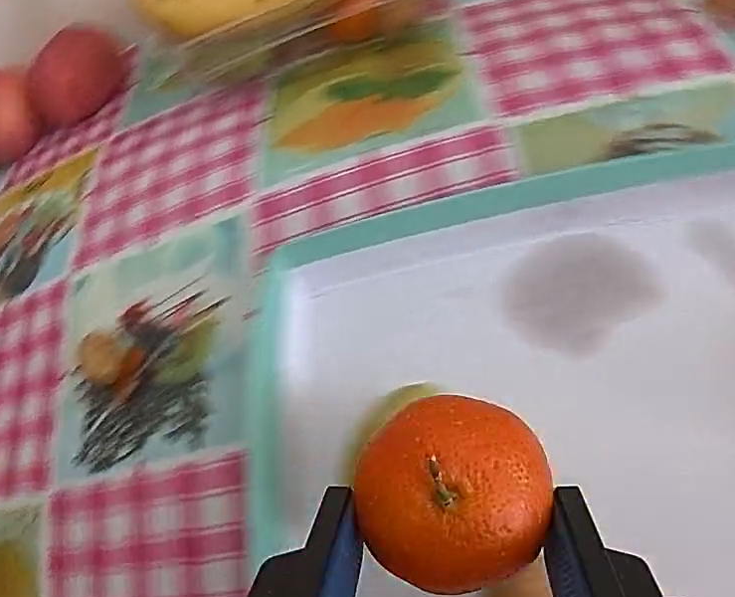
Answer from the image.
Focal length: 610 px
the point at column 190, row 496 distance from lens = 9.1in
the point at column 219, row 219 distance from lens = 11.8in
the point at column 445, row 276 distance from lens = 9.4in
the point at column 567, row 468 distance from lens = 7.3in
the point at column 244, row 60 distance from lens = 12.9in
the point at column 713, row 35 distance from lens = 10.0in
